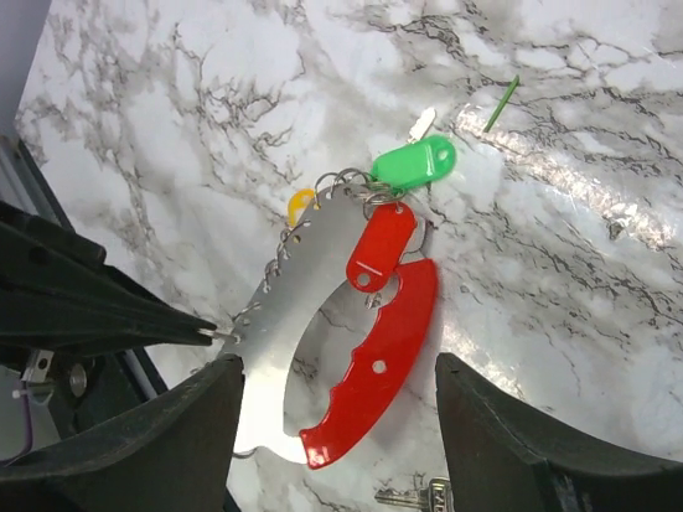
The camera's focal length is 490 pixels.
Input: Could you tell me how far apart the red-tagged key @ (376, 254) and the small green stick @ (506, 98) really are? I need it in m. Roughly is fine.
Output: roughly 0.10 meters
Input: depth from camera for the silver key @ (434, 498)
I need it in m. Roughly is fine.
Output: roughly 0.24 meters
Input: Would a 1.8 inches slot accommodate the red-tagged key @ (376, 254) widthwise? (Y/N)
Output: Y
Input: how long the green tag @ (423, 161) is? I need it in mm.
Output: roughly 44 millimeters
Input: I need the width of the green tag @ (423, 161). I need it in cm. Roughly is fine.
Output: roughly 2 centimeters
